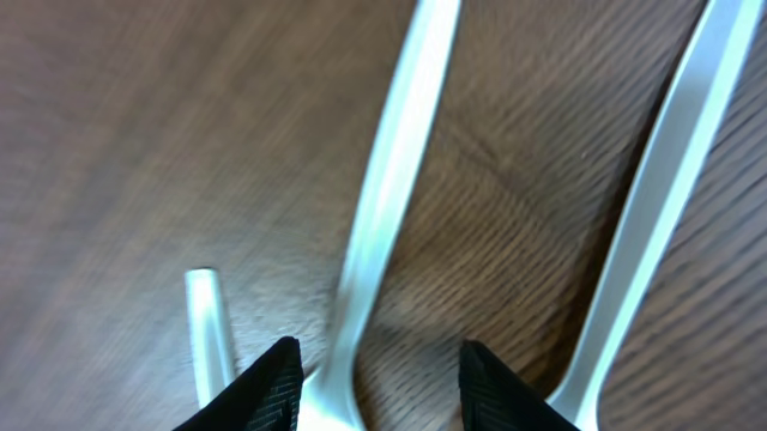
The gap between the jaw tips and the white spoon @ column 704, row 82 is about 4 inches.
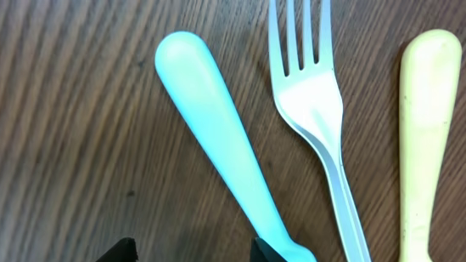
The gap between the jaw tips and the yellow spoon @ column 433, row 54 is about 5 inches.
